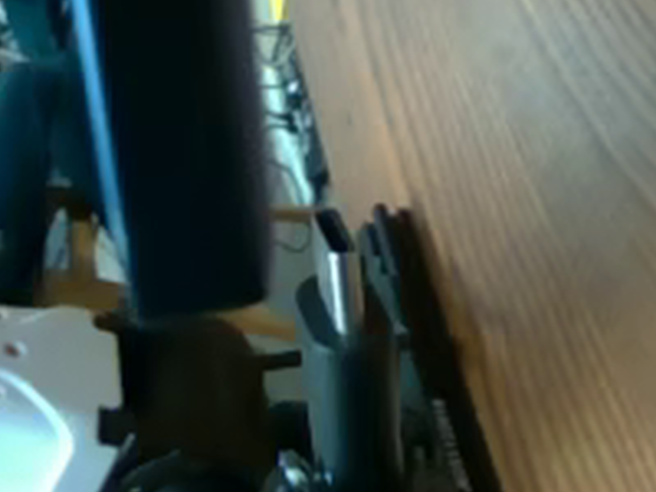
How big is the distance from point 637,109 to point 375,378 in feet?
1.16

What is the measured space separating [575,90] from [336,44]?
278mm

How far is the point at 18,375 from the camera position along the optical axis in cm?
36.0

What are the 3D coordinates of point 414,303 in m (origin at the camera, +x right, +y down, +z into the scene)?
(0.045, 0.028, 0.536)

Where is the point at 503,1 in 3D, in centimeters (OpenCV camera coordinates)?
(8.9, -12.3, 52.4)

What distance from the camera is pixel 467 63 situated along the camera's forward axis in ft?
1.79

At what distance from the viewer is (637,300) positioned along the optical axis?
39.7 centimetres

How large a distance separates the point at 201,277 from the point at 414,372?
17.75 inches

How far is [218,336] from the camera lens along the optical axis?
42.0cm

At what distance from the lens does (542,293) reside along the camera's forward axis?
0.45 m

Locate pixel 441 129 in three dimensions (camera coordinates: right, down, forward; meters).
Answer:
(0.060, -0.062, 0.555)

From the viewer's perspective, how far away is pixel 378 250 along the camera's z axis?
0.54 meters

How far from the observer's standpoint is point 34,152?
7.738 ft

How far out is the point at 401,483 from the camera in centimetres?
8.9

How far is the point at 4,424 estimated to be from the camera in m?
0.35
